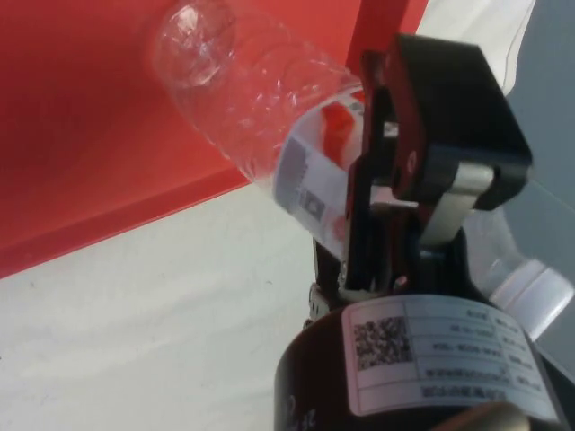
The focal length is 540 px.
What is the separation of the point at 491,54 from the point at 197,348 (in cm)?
41.3

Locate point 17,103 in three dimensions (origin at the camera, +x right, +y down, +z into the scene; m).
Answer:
(-0.130, -0.058, 0.263)

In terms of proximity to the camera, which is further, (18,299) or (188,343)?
(188,343)

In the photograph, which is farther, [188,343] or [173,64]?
[188,343]

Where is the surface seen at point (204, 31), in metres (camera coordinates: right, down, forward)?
(-0.042, -0.095, 0.270)

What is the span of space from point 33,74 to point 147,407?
1.337 ft

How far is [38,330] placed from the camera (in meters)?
0.38

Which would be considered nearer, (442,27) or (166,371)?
(442,27)

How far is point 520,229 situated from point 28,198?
1.23m

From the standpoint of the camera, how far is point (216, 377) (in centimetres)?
63.2

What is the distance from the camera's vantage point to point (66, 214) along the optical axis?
328 mm

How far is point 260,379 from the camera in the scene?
729 mm

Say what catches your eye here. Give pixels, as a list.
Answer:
- label (310,183)

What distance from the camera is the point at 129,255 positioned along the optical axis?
0.39 meters

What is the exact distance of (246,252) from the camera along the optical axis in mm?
493

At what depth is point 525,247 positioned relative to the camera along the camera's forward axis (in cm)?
132.5

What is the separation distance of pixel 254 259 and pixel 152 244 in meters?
0.13

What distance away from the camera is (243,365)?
0.66m
